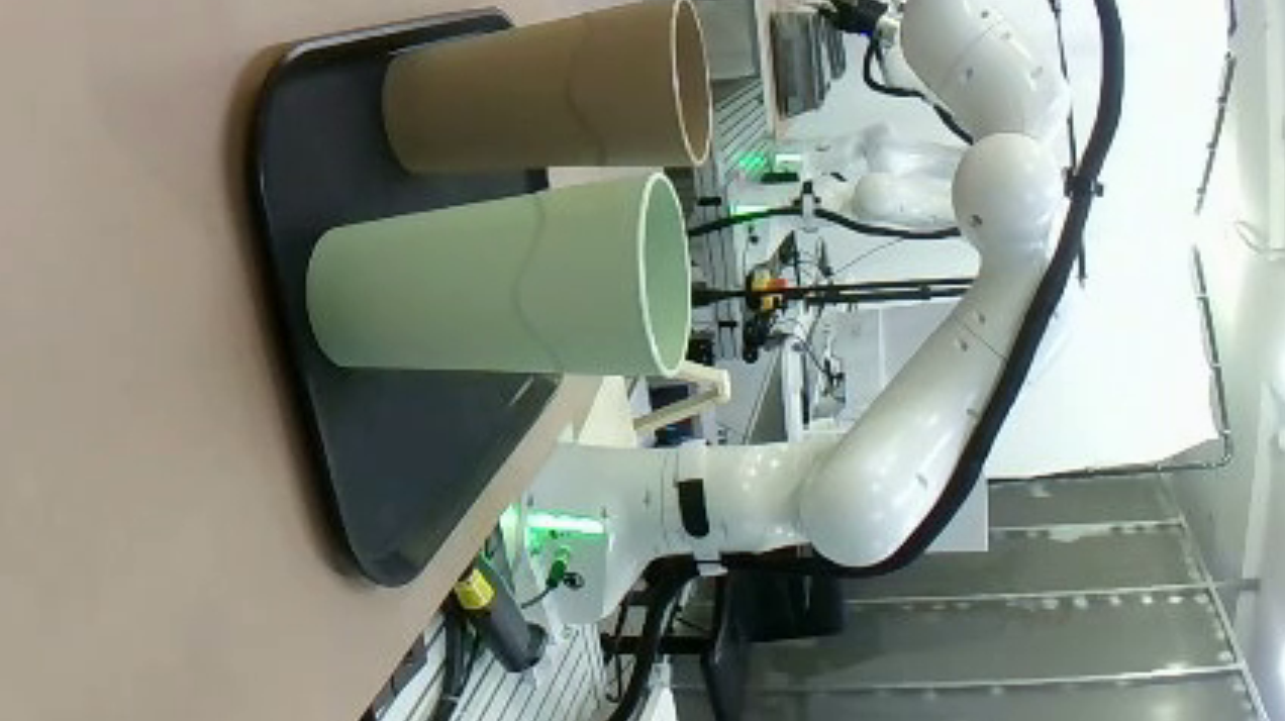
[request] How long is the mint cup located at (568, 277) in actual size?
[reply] Roughly 0.166 m
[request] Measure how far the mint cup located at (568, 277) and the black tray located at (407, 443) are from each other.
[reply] Roughly 0.220 m
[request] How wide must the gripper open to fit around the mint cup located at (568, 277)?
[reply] Roughly 0.069 m
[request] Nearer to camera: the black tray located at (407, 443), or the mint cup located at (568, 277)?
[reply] The mint cup
